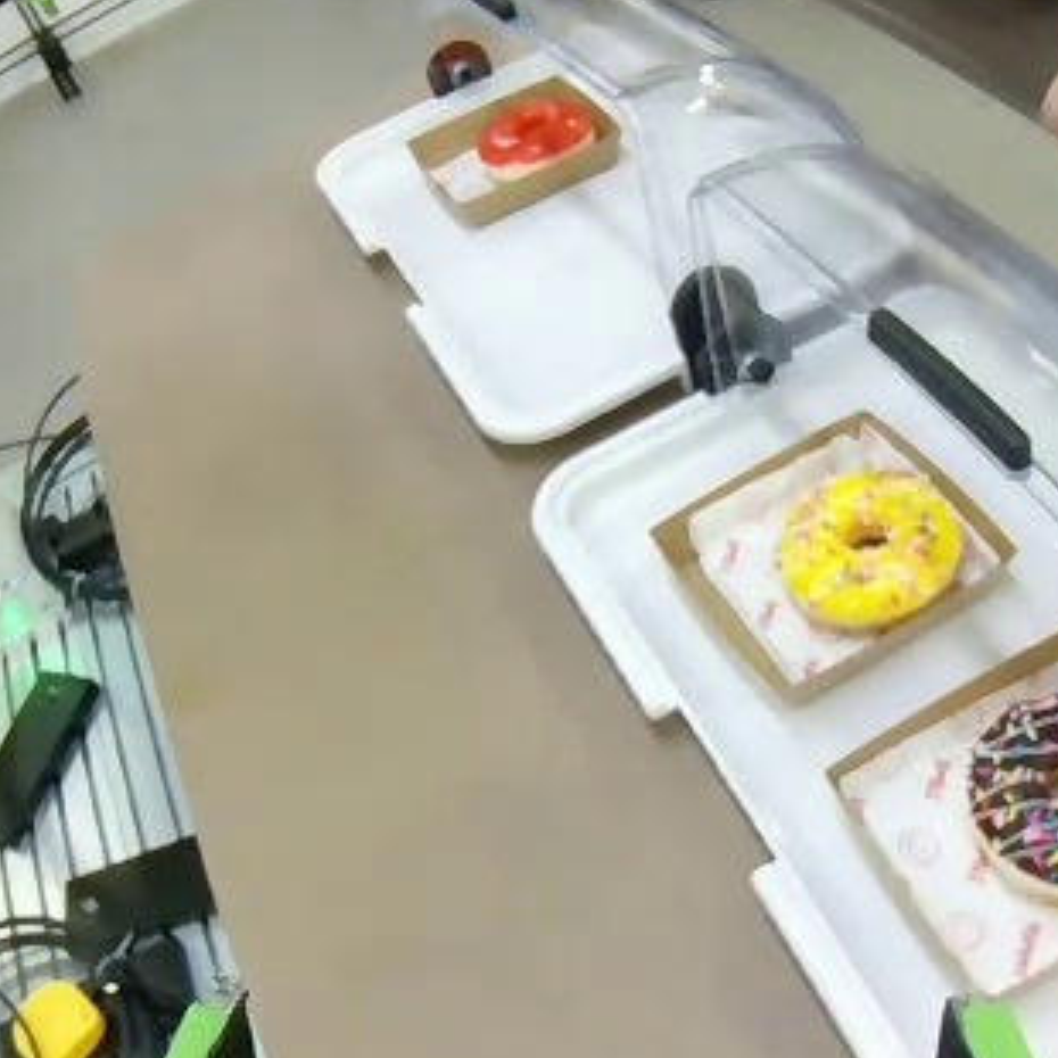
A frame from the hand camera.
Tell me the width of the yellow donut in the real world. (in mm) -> 91
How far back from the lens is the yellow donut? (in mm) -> 620
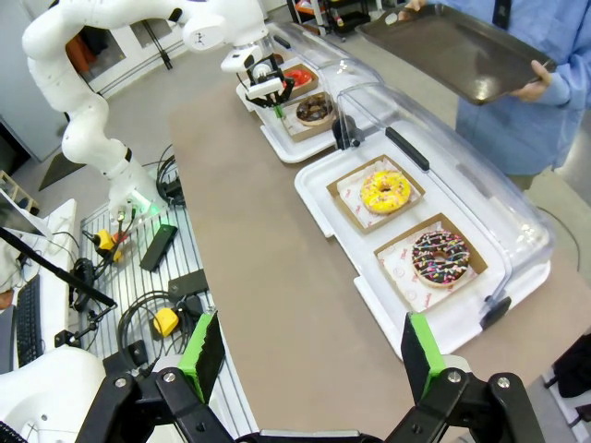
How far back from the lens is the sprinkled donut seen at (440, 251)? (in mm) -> 498
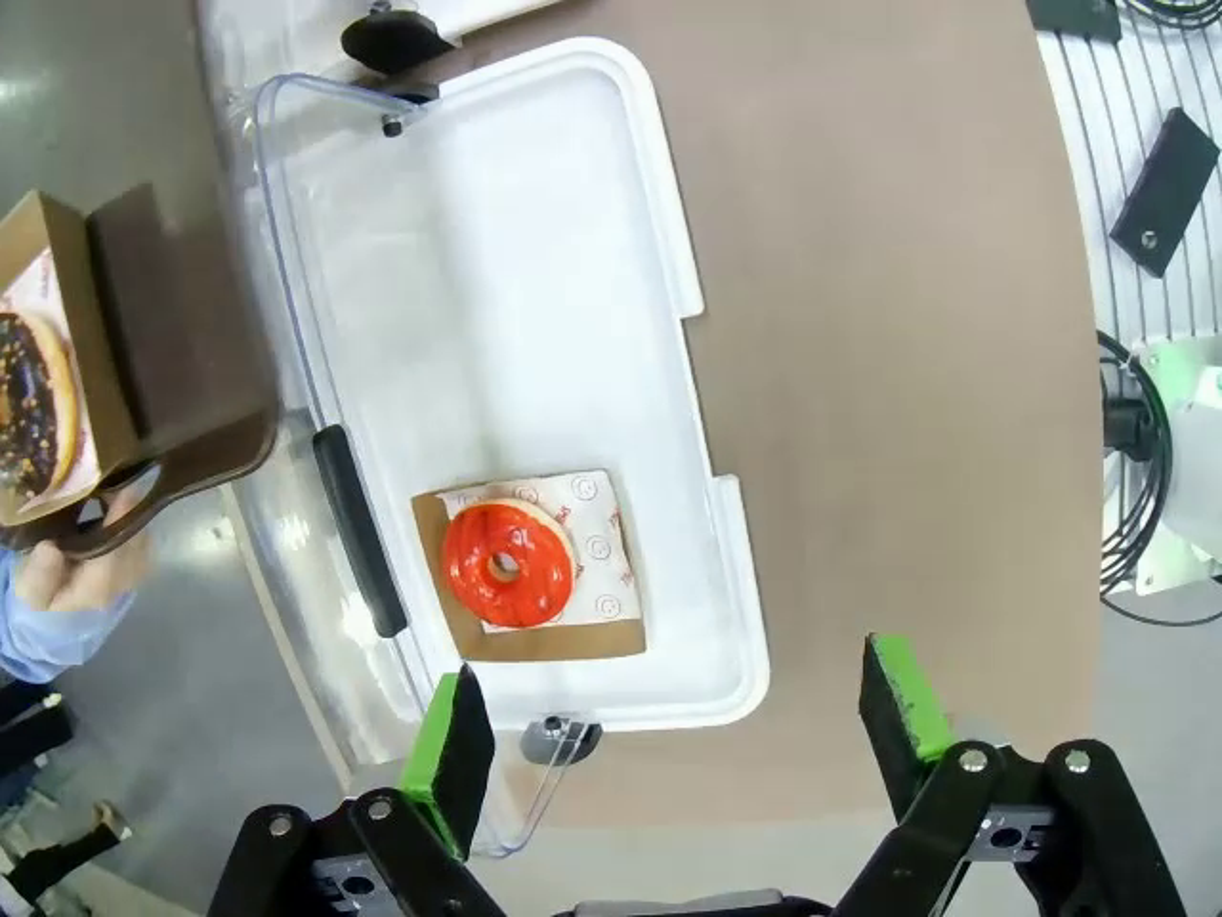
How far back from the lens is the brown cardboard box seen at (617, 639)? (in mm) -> 451
